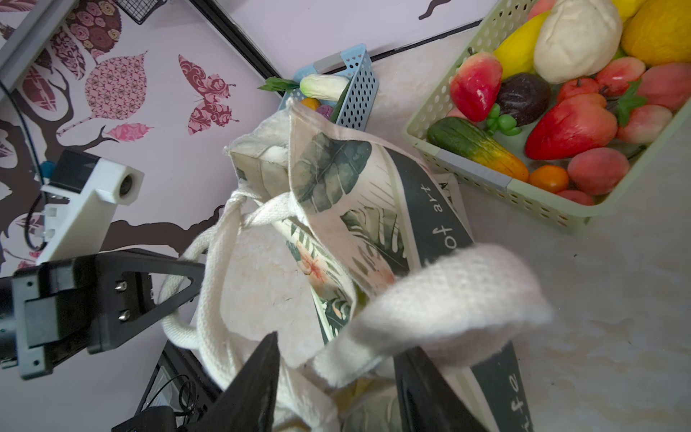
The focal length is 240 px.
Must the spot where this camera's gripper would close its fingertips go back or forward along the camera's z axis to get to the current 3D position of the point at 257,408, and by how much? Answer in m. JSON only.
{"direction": "back", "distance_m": 0.022}

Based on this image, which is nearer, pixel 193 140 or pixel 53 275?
pixel 53 275

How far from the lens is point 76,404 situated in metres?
0.507

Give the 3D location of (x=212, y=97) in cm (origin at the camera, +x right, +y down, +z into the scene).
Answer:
(-33.2, -27.2, 65.5)

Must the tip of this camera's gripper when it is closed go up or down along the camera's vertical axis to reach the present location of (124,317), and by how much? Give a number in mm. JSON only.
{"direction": "down", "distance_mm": 30}

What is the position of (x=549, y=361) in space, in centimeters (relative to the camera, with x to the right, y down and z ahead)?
(19.7, 13.5, 22.3)

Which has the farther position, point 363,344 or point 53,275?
point 53,275

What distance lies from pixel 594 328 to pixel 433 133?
0.787 ft

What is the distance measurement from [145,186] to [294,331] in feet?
1.542

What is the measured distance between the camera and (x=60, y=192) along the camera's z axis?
0.185 m

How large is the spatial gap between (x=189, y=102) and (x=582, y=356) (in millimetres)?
803

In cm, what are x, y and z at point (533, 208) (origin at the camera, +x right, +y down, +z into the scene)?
(20.4, 0.4, 25.0)

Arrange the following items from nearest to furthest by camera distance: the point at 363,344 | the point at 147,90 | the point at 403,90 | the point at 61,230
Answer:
the point at 363,344 < the point at 61,230 < the point at 403,90 < the point at 147,90

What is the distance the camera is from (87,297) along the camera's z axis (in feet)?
0.578

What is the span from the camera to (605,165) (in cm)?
22.2

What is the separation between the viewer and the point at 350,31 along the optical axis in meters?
0.566

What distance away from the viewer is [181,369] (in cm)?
52.2

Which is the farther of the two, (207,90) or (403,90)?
(207,90)

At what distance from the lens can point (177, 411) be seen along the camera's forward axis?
0.474 m

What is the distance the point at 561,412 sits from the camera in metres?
0.208

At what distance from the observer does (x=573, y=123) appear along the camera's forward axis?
24.0 cm

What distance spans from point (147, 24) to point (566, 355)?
0.867 meters

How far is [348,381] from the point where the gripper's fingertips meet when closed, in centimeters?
1.9

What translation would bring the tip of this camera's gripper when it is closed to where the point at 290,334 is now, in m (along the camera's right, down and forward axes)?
(-0.073, 0.149, 0.305)

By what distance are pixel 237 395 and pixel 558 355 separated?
0.291 m

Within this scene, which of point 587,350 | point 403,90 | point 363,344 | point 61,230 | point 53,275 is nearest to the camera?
point 363,344

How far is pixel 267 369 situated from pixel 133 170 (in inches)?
8.61
